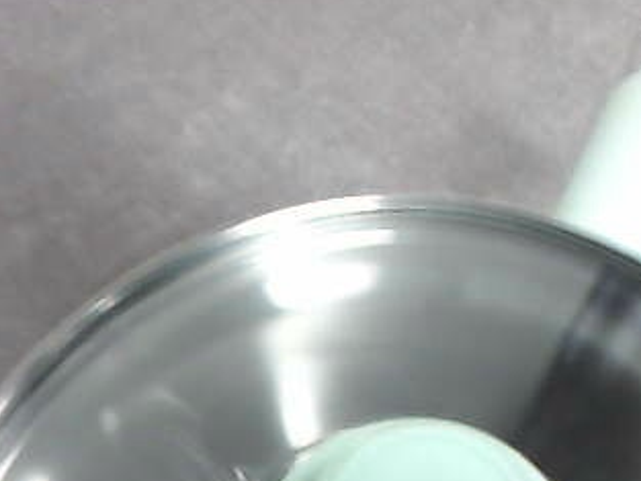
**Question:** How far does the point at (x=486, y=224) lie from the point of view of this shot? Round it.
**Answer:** 7 in

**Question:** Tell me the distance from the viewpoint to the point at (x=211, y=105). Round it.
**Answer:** 16 in

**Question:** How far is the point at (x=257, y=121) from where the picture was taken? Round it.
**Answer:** 15 in

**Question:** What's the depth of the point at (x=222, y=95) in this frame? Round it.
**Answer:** 16 in

